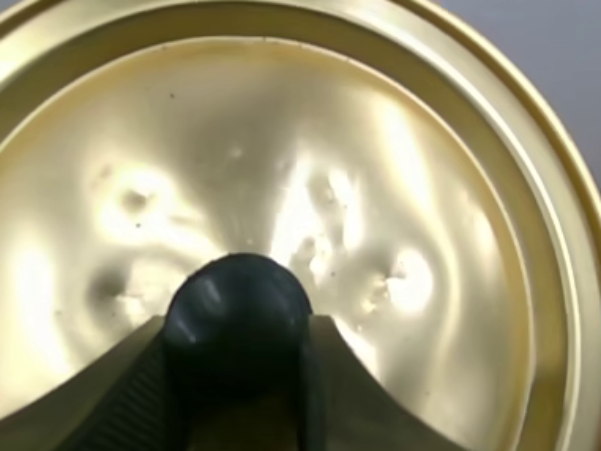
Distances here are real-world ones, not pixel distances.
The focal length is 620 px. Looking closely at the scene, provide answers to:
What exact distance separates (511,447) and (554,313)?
3.1 centimetres

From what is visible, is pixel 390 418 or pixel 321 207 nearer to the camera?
pixel 390 418

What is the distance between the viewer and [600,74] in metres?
0.475

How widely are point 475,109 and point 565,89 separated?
371 millimetres

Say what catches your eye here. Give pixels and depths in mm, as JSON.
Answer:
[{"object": "gold lid", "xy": [218, 142], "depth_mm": 144}]

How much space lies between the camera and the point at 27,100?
141 millimetres

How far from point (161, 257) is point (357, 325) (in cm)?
4.6

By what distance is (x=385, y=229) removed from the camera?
143mm

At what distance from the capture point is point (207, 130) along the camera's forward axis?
0.473 ft

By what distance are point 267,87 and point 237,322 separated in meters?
0.061

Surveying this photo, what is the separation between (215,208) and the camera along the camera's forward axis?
14.1cm

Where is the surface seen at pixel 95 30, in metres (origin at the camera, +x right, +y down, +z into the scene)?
(-0.047, -0.045, 0.139)

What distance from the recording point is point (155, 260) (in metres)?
0.138

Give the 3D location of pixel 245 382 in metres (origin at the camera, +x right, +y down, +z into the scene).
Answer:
(-0.010, 0.029, 0.115)

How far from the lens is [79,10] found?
5.45 inches

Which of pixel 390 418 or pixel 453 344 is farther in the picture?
pixel 453 344

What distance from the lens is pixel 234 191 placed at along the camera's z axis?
0.467 feet
